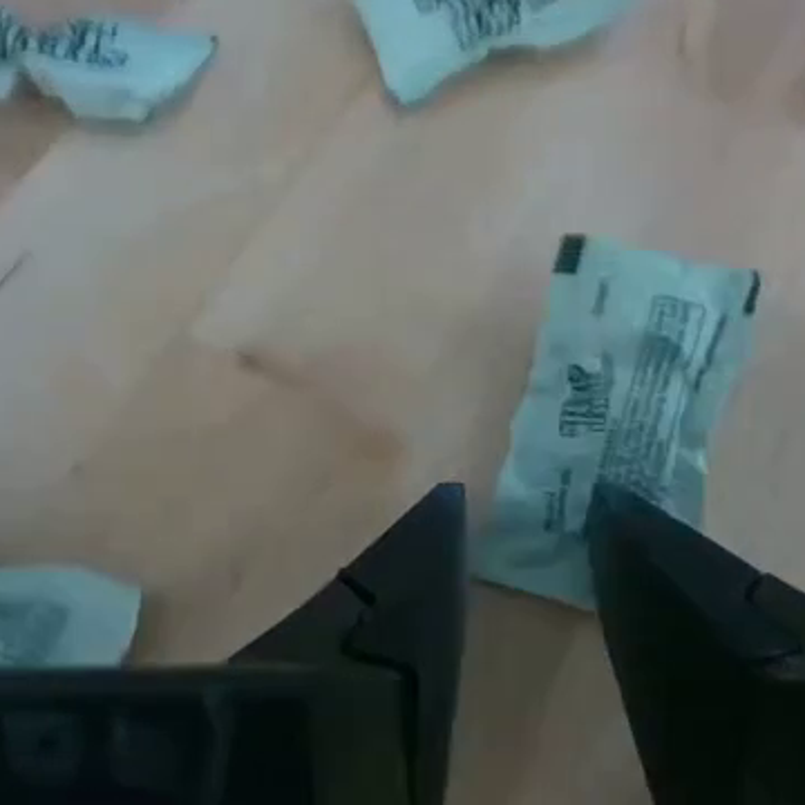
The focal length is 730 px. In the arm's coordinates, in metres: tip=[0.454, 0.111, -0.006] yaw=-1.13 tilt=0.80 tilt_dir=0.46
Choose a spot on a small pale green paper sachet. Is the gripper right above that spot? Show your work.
Small pale green paper sachet: at (640, 354)
Going straight down, the gripper lands at: (544, 523)
Gap right in the image: about 0.015 m
Gap up in the image: about 0.025 m
Image right, in the arm's axes = (cos(yaw), sin(yaw)) = (cos(-1.13), sin(-1.13)) = (0.427, -0.904)
Image up, in the arm's axes = (-sin(yaw), cos(yaw)) = (0.904, 0.427)
Move = gap right * image right + gap up * image up = 0.015 * (0.427, -0.904) + 0.025 * (0.904, 0.427) = (0.029, -0.003) m
Target = tip + move = (0.454, 0.111) + (0.029, -0.003) = (0.483, 0.108) m
Distance to move = sqrt(0.029^2 + (-0.003)^2) = 0.029 m
Lined up (within 0.02 m)? 0.029 >= 0.02, so no
